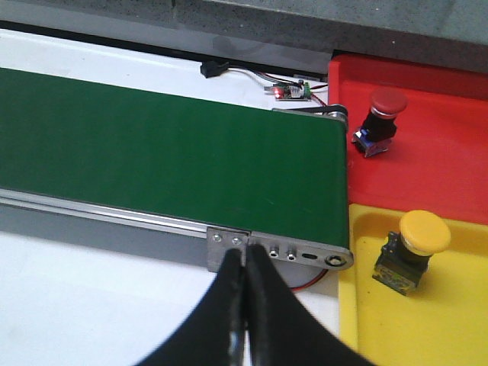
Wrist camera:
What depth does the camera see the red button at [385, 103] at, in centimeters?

38.7 cm

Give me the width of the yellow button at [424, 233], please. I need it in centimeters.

3.7 cm

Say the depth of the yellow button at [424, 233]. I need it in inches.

11.2 in

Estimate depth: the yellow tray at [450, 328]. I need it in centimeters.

31.5 cm

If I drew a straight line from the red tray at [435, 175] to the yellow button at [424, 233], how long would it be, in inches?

6.6 in

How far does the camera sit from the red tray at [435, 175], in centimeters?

42.7 cm

